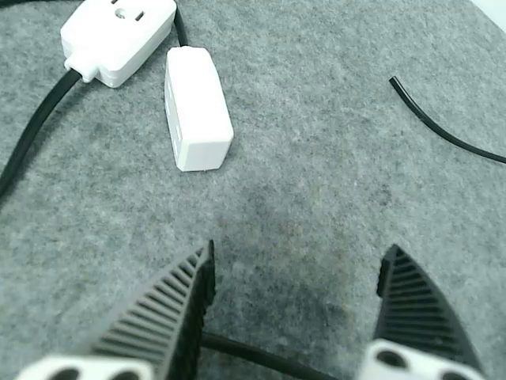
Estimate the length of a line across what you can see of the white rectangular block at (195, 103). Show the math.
True span ≈ 5.5 cm
Edge pixels: (185, 46), (208, 169)
Span in the image = √((208 − 185)² + (169 − 46)²) = 125 px
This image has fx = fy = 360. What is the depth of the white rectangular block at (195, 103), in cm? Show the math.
Depth = focal length × true span ÷ span in the image = 360 × 5.5 ÷ 125 = 15.8 cm
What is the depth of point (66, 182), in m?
0.145
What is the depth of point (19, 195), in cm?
13.7
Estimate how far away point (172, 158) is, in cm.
16.7
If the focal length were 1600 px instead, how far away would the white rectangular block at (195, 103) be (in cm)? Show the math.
Depth = focal length × true span ÷ span in the image = 1600 × 5.5 ÷ 125 = 70.4 cm
